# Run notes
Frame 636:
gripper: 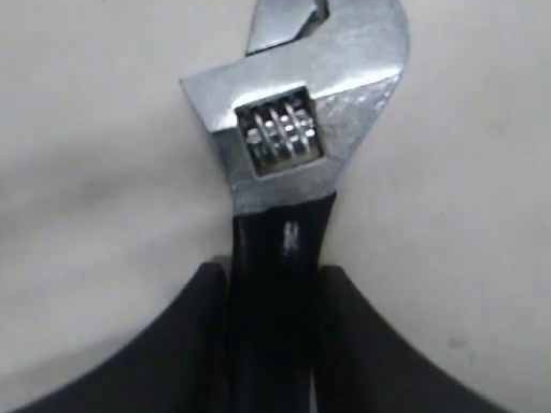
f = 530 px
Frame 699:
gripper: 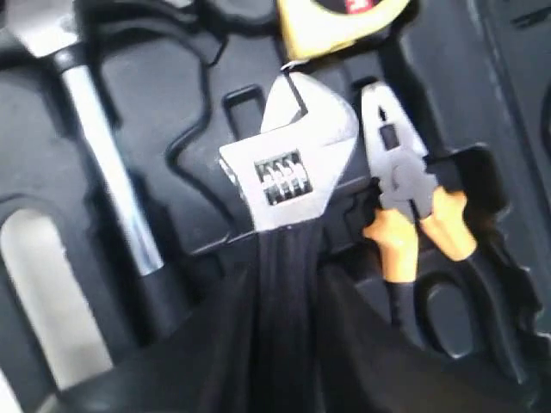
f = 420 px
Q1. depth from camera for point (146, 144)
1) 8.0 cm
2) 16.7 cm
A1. 2

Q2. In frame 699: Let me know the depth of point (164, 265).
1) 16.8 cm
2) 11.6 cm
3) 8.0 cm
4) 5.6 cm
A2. 1

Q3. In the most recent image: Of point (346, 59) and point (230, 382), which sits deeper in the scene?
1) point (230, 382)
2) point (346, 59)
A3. 2

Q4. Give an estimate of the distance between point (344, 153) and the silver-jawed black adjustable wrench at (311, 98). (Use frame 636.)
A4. 1.4 cm.

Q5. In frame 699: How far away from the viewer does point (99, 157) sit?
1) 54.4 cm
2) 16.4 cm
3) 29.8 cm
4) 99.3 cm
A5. 2

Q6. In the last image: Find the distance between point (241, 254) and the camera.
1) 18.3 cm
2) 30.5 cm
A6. 1

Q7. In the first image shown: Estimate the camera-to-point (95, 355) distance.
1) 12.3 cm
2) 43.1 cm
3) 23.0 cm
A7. 1

